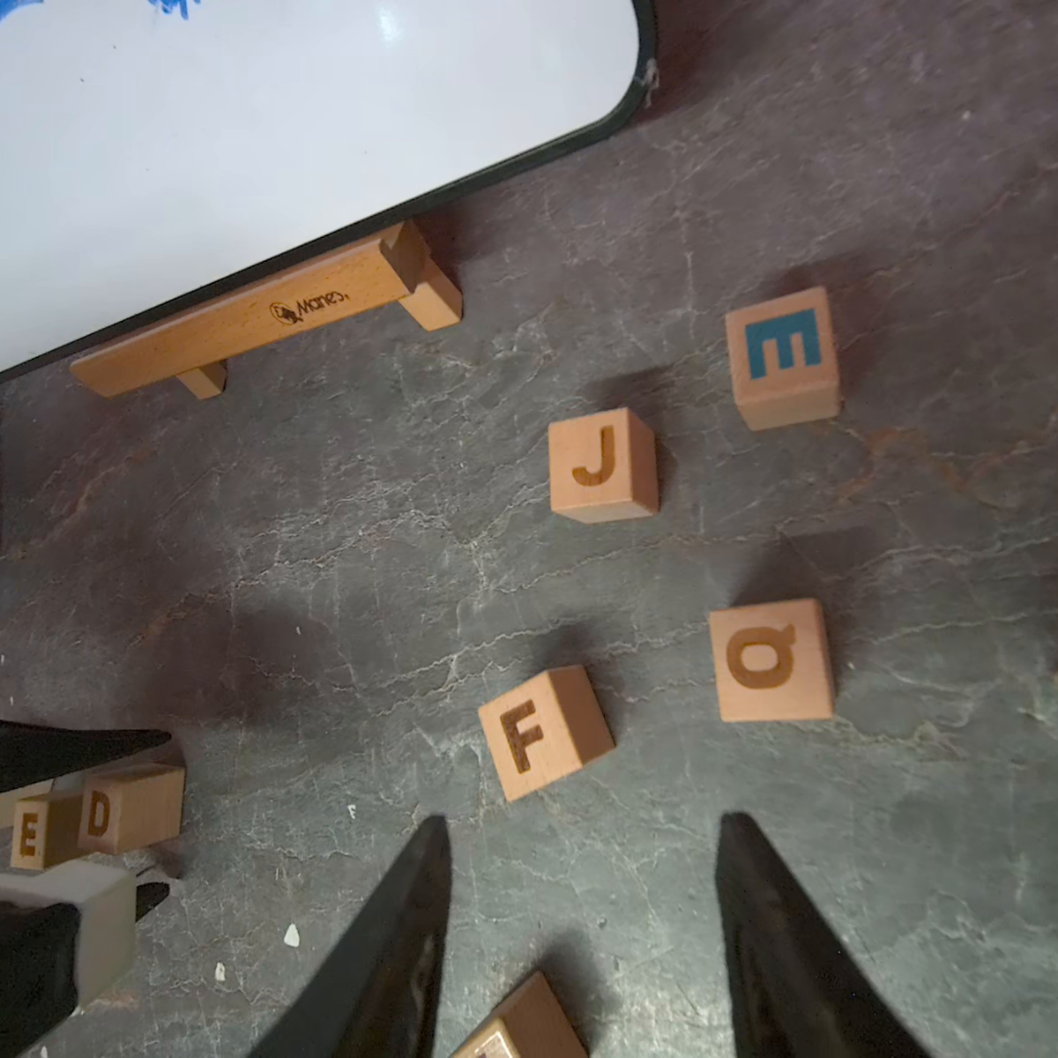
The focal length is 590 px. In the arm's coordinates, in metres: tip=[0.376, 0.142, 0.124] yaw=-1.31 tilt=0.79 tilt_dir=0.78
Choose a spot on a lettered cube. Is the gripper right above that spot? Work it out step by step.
Lettered cube: pixel (766, 641)
Where the gripper would land: (732, 751)
Gap right in the image ≈ 0.017 m
Gap up in the image ≈ 0.033 m
Image right, in the arm's axes = (cos(yaw), sin(yaw)) = (cos(-1.31), sin(-1.31)) = (0.258, -0.966)
Image up, in the arm's axes = (-sin(yaw), cos(yaw)) = (0.966, 0.258)
Move = gap right × image right + gap up × image up = 0.017 × (0.258, -0.966) + 0.033 × (0.966, 0.258) = (0.036, -0.008) m
Goal = tip + move = (0.376, 0.142) + (0.036, -0.008) = (0.412, 0.134) m
Distance to move = √(0.036² + (-0.008)²) = 0.037 m
Lined up (within 0.02 m)? 0.037 ≥ 0.02, so no
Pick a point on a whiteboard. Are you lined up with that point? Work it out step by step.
Whiteboard: pixel (14, 167)
Where the gripper would land: (732, 751)
Gap right in the image ≈ -0.231 m
Gap up in the image ≈ 0.193 m
Image right, in the arm's axes = (cos(yaw), sin(yaw)) = (cos(-1.31), sin(-1.31)) = (0.258, -0.966)
Image up, in the arm's axes = (-sin(yaw), cos(yaw)) = (0.966, 0.258)
Move = gap right × image right + gap up × image up = -0.231 × (0.258, -0.966) + 0.193 × (0.966, 0.258) = (0.127, 0.273) m
Goal = tip + move = (0.376, 0.142) + (0.127, 0.273) = (0.503, 0.415) m
Distance to move = √(0.127² + 0.273²) = 0.301 m
Lined up (within 0.02 m)? 0.301 ≥ 0.02, so no
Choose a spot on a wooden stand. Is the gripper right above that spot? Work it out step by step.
Wooden stand: pixel (384, 270)
Where the gripper would land: (732, 751)
Gap right in the image ≈ -0.101 m
Gap up in the image ≈ 0.152 m
Image right, in the arm's axes = (cos(yaw), sin(yaw)) = (cos(-1.31), sin(-1.31)) = (0.258, -0.966)
Image up, in the arm's axes = (-sin(yaw), cos(yaw)) = (0.966, 0.258)
Move = gap right × image right + gap up × image up = -0.101 × (0.258, -0.966) + 0.152 × (0.966, 0.258) = (0.121, 0.137) m
Goal = tip + move = (0.376, 0.142) + (0.121, 0.137) = (0.497, 0.279) m
Distance to move = √(0.121² + 0.137²) = 0.183 m
Lined up (within 0.02 m)? 0.183 ≥ 0.02, so no
